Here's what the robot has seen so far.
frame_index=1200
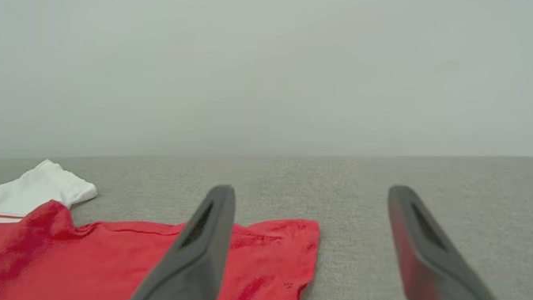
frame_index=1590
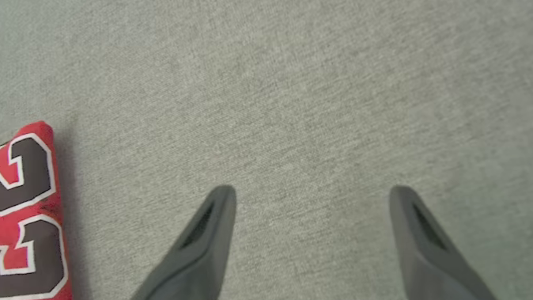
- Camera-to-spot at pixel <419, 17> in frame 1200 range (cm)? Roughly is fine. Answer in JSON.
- {"estimate_cm": 54}
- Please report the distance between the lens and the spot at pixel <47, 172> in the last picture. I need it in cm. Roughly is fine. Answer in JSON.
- {"estimate_cm": 22}
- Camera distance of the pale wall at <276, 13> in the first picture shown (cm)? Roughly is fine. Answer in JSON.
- {"estimate_cm": 57}
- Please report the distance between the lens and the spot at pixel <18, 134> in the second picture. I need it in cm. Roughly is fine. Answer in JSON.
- {"estimate_cm": 22}
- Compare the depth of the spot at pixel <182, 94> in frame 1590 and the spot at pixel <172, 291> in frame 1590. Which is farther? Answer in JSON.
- {"estimate": "spot at pixel <182, 94> in frame 1590"}
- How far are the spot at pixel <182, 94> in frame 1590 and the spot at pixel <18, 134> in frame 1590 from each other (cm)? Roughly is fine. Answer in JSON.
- {"estimate_cm": 10}
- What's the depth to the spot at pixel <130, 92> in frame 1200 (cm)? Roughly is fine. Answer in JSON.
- {"estimate_cm": 67}
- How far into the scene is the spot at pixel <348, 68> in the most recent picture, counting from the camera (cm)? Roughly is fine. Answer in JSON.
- {"estimate_cm": 16}
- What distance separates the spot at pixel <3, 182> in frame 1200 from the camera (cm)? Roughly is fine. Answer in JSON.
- {"estimate_cm": 49}
